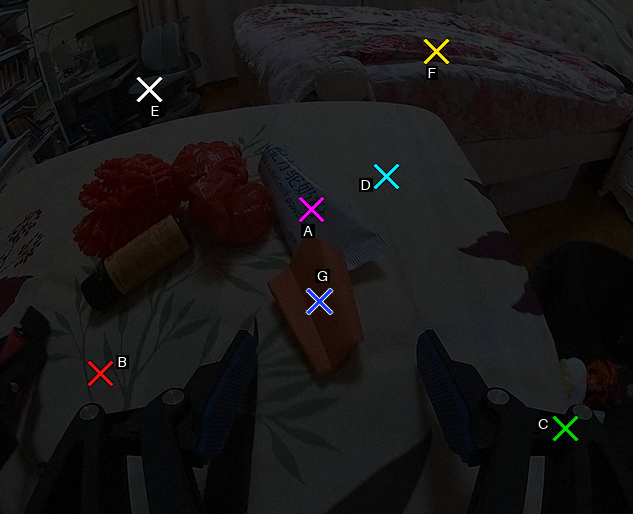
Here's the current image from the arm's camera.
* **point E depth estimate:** 169.0 centimeters.
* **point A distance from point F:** 67.4 centimeters.
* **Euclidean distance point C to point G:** 10.5 centimeters.
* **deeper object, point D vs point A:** Point D.
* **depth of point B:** 12.1 centimeters.
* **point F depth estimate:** 56.9 centimeters.
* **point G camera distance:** 12.9 centimeters.
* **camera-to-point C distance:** 5.5 centimeters.
